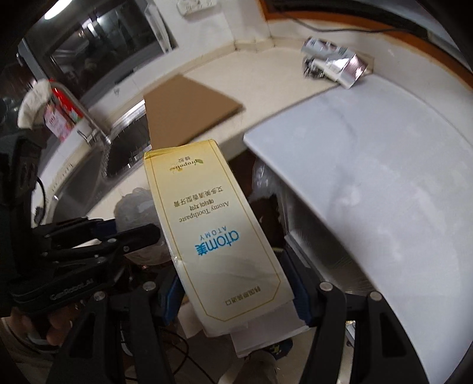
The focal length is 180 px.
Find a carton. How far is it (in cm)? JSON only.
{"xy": [233, 280], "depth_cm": 8.3}
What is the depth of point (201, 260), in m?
0.085
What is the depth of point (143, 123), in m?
0.497
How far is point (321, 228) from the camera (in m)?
0.154
